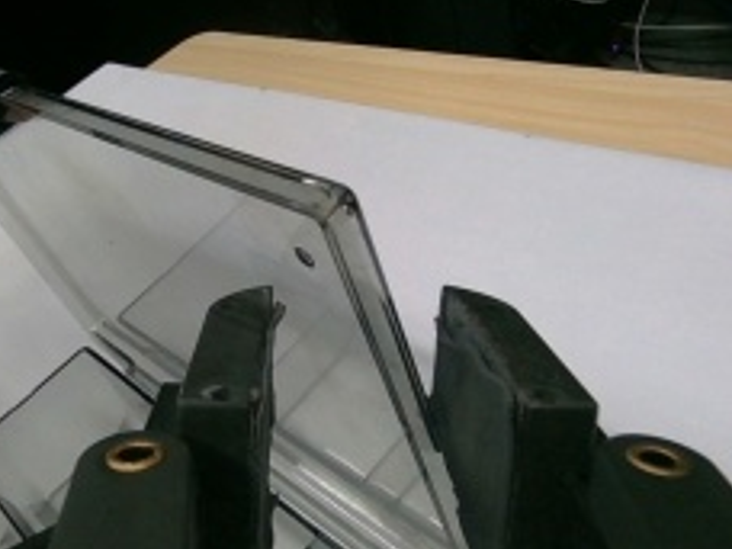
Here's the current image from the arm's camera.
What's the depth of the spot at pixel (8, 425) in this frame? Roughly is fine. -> 240 mm
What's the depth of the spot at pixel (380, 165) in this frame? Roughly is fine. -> 379 mm
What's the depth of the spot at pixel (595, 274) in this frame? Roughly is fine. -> 288 mm
